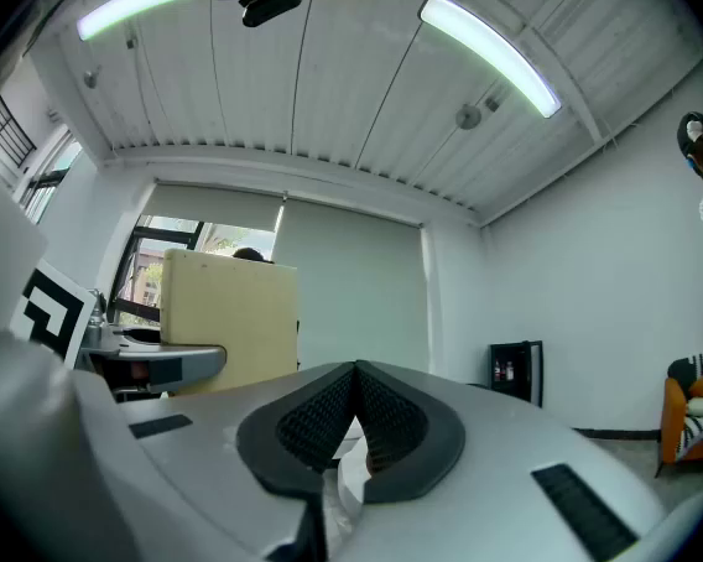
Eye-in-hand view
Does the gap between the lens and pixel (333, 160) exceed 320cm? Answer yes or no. no
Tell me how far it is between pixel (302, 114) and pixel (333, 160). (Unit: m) Roughly 0.605m in a straight line.
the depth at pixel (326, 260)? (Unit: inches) Looks like 73.1in.
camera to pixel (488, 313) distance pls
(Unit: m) I'd estimate 2.060m.
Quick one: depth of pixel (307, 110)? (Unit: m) Close to 1.270m.
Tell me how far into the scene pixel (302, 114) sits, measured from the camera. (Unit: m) Estimated at 1.303m.
